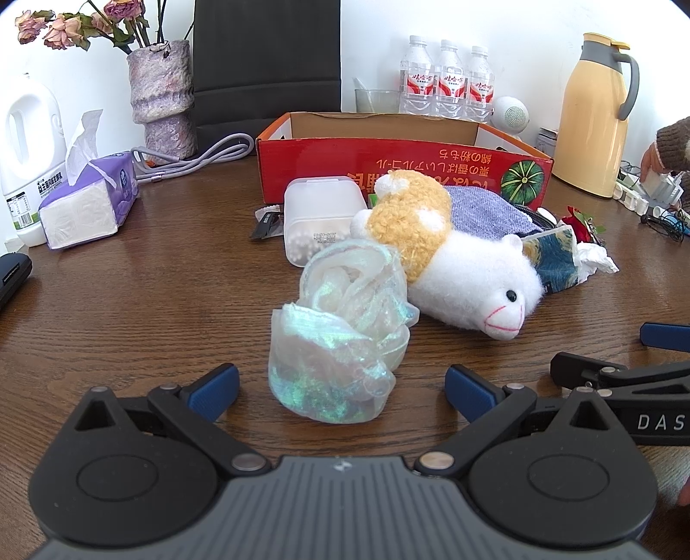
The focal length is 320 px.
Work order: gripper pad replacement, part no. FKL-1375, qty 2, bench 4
(1) Next: point <384, 529> or point <337, 345>, which is closer to the camera?
Solution: Point <384, 529>.
(2) point <142, 53> further from lens than the table located at <151, 302>
Solution: Yes.
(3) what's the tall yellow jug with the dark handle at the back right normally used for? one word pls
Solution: Pouring
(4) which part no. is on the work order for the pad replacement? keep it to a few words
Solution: FKL-1375
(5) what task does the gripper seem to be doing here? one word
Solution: Grasping
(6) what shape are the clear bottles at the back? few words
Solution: Cylindrical with narrower necks
